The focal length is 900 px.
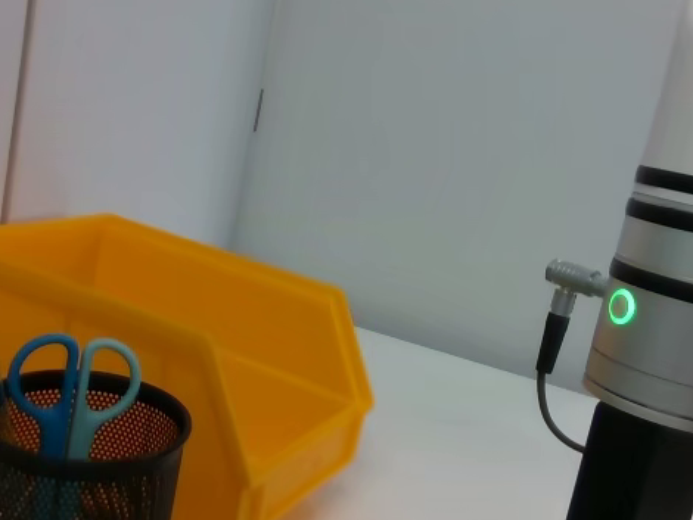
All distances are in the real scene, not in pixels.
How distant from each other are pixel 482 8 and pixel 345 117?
0.165 meters

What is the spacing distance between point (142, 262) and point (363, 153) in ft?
1.157

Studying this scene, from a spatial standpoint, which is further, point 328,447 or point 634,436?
point 328,447

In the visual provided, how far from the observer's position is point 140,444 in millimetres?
387

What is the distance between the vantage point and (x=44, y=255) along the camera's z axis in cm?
55.2

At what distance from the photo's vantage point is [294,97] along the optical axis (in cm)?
89.8

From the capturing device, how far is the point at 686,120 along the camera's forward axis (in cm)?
32.0

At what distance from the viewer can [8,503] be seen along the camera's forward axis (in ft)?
1.048

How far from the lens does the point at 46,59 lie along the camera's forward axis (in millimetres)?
544

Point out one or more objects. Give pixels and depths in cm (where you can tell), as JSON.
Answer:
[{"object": "bin", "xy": [214, 342]}, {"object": "pen holder", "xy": [67, 504], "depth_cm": 31.7}]

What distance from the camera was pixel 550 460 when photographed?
66.0cm

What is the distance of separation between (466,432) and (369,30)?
15.84 inches

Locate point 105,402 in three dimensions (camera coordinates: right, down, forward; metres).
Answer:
(-0.105, 0.062, 0.389)

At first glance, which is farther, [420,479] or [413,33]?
[413,33]

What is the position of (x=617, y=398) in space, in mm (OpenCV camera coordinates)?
(99, 51, 335)

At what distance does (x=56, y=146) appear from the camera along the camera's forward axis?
0.580m

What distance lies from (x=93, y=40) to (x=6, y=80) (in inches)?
3.54

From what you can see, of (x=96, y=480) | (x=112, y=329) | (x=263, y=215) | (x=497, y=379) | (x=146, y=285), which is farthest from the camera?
(x=263, y=215)
